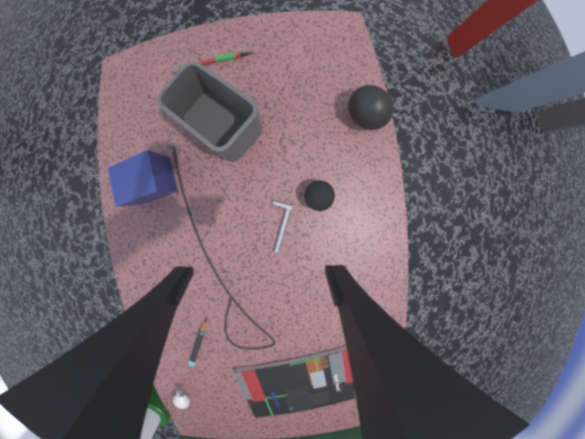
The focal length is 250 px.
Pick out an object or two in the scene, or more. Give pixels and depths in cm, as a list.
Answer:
- bin (212, 110): 32.8 cm
- hex key (283, 222): 34.7 cm
- pen (198, 344): 35.4 cm
- block (142, 179): 26.4 cm
- ball (319, 196): 31.2 cm

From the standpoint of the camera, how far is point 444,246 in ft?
4.063

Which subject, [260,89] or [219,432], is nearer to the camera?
[260,89]

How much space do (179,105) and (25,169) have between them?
194.3 centimetres

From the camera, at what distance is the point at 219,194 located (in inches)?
13.56

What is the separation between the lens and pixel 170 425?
125.3 centimetres

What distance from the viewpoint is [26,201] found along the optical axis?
101.7 centimetres

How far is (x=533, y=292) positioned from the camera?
1375 mm

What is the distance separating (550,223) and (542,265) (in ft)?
1.224

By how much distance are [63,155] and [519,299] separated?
3.554 meters

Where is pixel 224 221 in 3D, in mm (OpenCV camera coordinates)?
(-99, 4, 349)

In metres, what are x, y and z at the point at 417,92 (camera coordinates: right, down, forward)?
(0.727, -0.709, 1.145)

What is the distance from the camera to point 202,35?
315 mm

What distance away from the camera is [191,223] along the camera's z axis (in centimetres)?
34.5

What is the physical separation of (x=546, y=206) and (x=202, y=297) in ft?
8.365

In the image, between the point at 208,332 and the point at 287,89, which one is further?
the point at 208,332

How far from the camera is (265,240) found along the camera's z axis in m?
0.355
